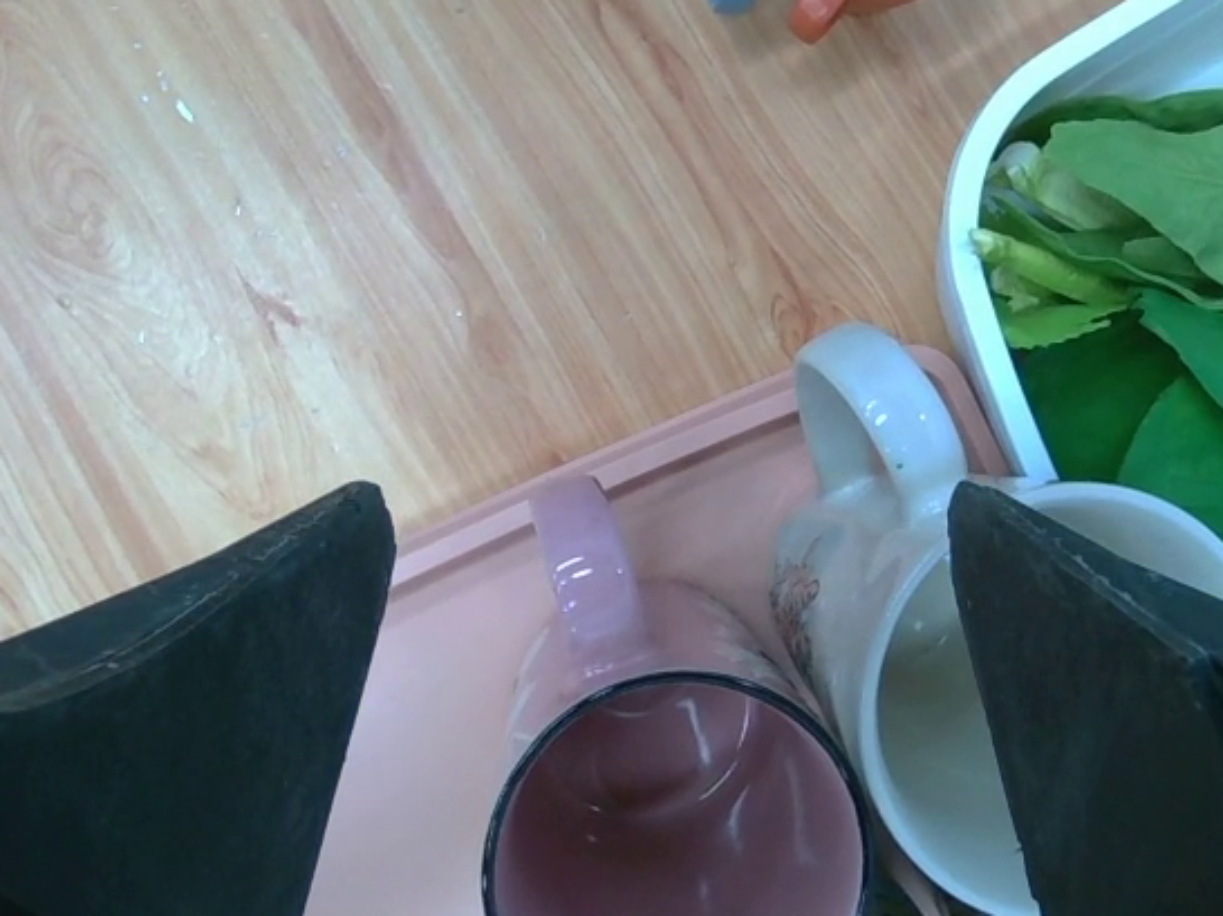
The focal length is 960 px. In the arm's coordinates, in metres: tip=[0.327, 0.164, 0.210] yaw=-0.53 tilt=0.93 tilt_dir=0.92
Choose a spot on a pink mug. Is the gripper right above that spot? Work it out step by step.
Pink mug: pixel (677, 820)
Where the gripper would land: (601, 486)
Gap right in the image ≈ 0.031 m
Gap up in the image ≈ -0.114 m
Image right, in the arm's axes = (cos(yaw), sin(yaw)) = (cos(-0.53), sin(-0.53)) = (0.863, -0.506)
Image up, in the arm's axes = (-sin(yaw), cos(yaw)) = (0.506, 0.863)
Move = gap right × image right + gap up × image up = 0.031 × (0.863, -0.506) + (-0.114) × (0.506, 0.863) = (-0.031, -0.114) m
Target = tip + move = (0.327, 0.164) + (-0.031, -0.114) = (0.296, 0.050) m
Distance to move = √((-0.031)² + (-0.114)²) = 0.118 m
Lined up (within 0.02 m)? 0.118 ≥ 0.02, so no
